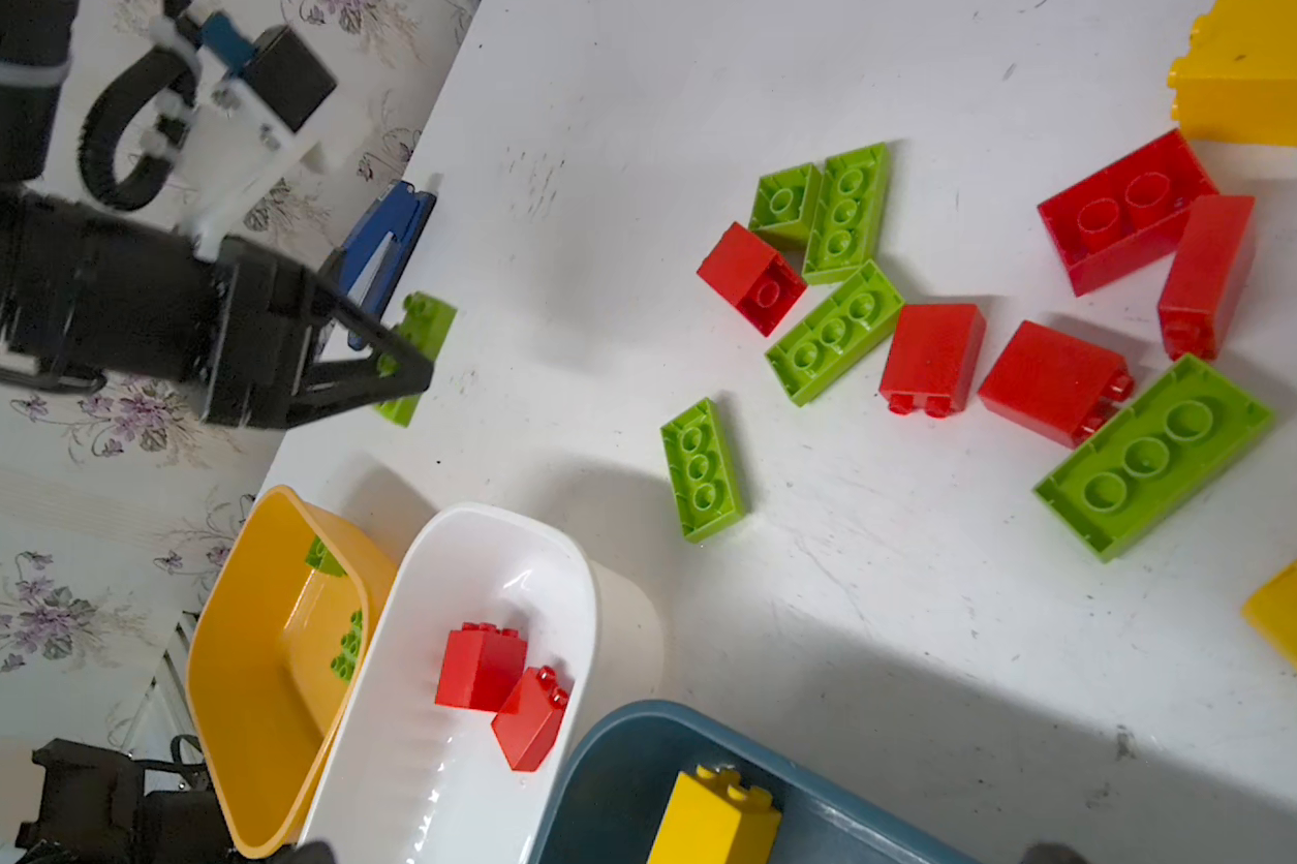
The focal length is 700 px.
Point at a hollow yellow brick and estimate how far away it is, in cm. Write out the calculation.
Pixel: (719, 825)
Opposite edges: (660, 827), (767, 862)
Span in the image = √((767 - 660)² + (862 - 827)²) = 113 px
Real span ≈ 4.3 cm
Depth = focal length × real span / span in the image = 700 × 4.3 / 113 = 26.6 cm
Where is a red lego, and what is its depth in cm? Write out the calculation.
Pixel: (1057, 380)
Opposite edges: (1036, 431), (1081, 340)
Span in the image = √((1081 - 1036)² + (431 - 340)²) = 102 px
Real span ≈ 3.4 cm
Depth = focal length × real span / span in the image = 700 × 3.4 / 102 = 23.3 cm
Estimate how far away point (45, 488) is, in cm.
65.6
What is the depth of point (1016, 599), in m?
0.252
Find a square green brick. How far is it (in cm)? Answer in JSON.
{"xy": [1181, 432], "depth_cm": 22.7}
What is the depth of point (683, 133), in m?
0.457
